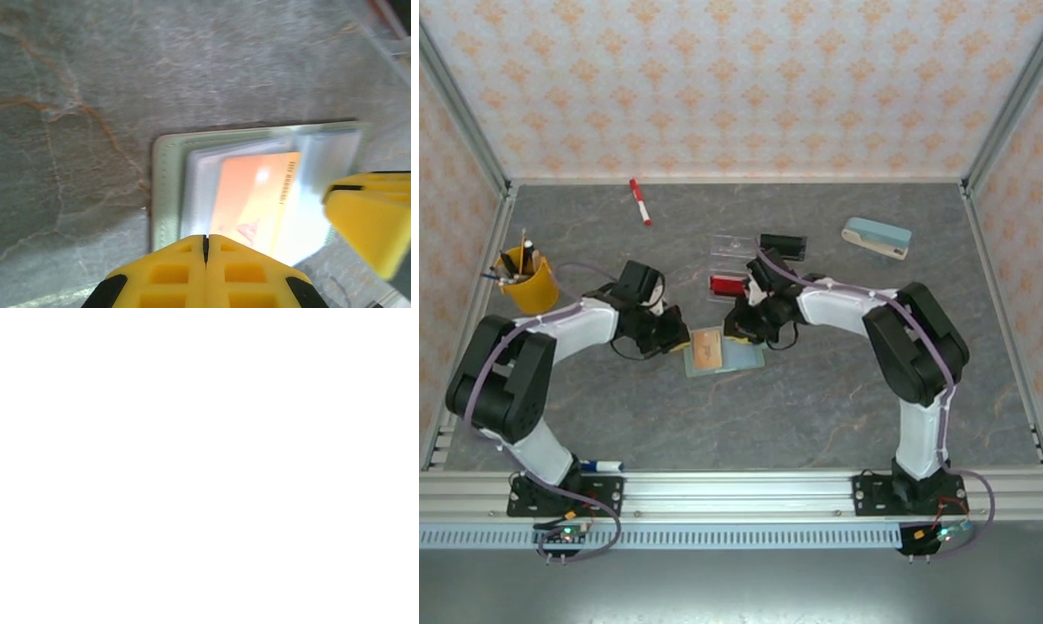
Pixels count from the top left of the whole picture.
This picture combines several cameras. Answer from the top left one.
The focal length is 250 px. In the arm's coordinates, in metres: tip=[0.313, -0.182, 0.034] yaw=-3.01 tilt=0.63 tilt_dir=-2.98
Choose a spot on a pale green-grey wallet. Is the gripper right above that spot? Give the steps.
Pale green-grey wallet: at (166, 193)
Spot straight below the gripper: (175, 216)
Gap right in the image ≈ -0.003 m
Gap up in the image ≈ 0.014 m
Image right, in the arm's axes = (cos(yaw), sin(yaw)) = (cos(-3.01), sin(-3.01)) = (-0.991, -0.131)
Image up, in the arm's axes = (-sin(yaw), cos(yaw)) = (0.131, -0.991)
Move = gap right × image right + gap up × image up = -0.003 × (-0.991, -0.131) + 0.014 × (0.131, -0.991) = (0.005, -0.013) m
New position = tip + move = (0.313, -0.182) + (0.005, -0.013) = (0.318, -0.195) m
Length of the move = √(0.005² + (-0.013)²) = 0.014 m
Lined up (within 0.02 m)? 0.014 < 0.02, so yes
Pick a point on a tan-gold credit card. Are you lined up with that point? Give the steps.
Tan-gold credit card: at (257, 202)
Spot straight below the gripper: (175, 216)
Gap right in the image ≈ 0.043 m
Gap up in the image ≈ -0.006 m, after correcting for the viewing angle (in raw pixels, the point is above the landing spot)
Image right, in the arm's axes = (cos(yaw), sin(yaw)) = (cos(-3.01), sin(-3.01)) = (-0.991, -0.131)
Image up, in the arm's axes = (-sin(yaw), cos(yaw)) = (0.131, -0.991)
Move = gap right × image right + gap up × image up = 0.043 × (-0.991, -0.131) + (-0.006) × (0.131, -0.991) = (-0.043, 0.000) m
New position = tip + move = (0.313, -0.182) + (-0.043, 0.000) = (0.270, -0.182) m
Length of the move = √((-0.043)² + 0.000²) = 0.043 m
Lined up (within 0.02 m)? 0.043 ≥ 0.02, so no
